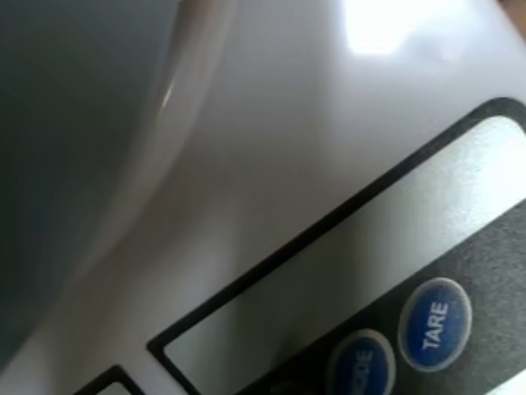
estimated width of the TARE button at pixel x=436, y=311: 0.01 metres
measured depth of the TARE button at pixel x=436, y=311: 0.09 metres
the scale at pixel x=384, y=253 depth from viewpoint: 0.09 metres
